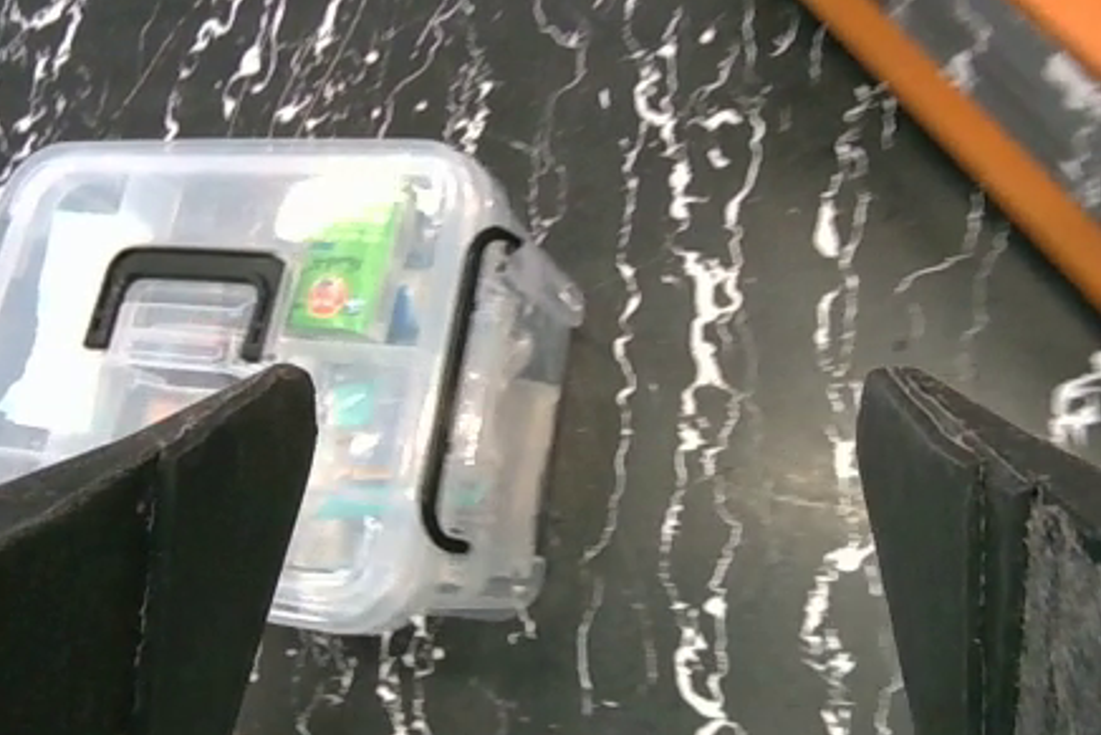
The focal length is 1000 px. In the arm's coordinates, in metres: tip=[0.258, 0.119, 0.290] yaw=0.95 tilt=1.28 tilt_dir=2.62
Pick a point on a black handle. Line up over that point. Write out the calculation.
Black handle: pixel (251, 268)
Going straight down, the gripper lands at: (816, 559)
Gap right in the image ≈ -0.176 m
Gap up in the image ≈ 0.095 m
Image right, in the arm's axes = (cos(yaw), sin(yaw)) = (cos(0.95), sin(0.95)) = (0.582, 0.813)
Image up, in the arm's axes = (-sin(yaw), cos(yaw)) = (-0.813, 0.582)
Move = gap right × image right + gap up × image up = -0.176 × (0.582, 0.813) + 0.095 × (-0.813, 0.582) = (-0.180, -0.088) m
Goal = tip + move = (0.258, 0.119) + (-0.180, -0.088) = (0.078, 0.031) m
Distance to move = √((-0.180)² + (-0.088)²) = 0.200 m
Lined up before moving (within 0.02 m)? 0.200 ≥ 0.02, so no
